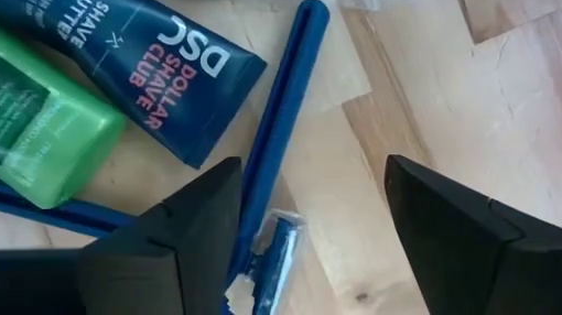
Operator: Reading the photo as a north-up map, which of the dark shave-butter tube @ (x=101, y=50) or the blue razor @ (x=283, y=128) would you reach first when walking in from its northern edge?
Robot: the dark shave-butter tube
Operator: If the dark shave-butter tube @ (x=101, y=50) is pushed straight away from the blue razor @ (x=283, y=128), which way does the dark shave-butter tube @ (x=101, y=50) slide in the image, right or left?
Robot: left
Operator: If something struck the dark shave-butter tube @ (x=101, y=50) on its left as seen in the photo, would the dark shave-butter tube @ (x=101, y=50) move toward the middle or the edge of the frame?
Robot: the middle
